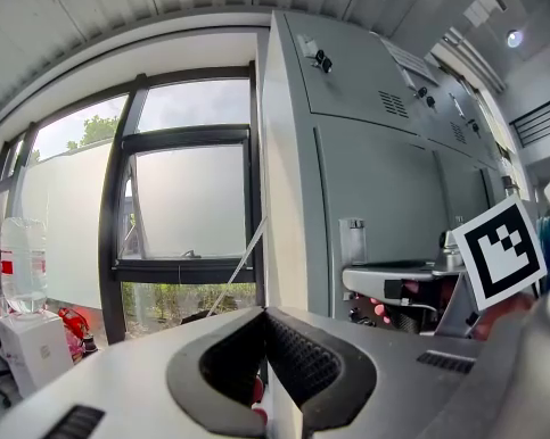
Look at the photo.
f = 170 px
Operator: I'm trying to figure out if the surface at column 114, row 275 or the surface at column 205, row 90 is closer to the camera. Which?
Robot: The surface at column 114, row 275
Operator: Give the 3D distance separating the surface at column 150, row 92 and the surface at column 114, row 275. Don't use digits.
Robot: Fifty-six inches
Operator: The surface at column 337, row 313 nearer to the lens than the surface at column 241, row 98? Yes or no?
Robot: Yes
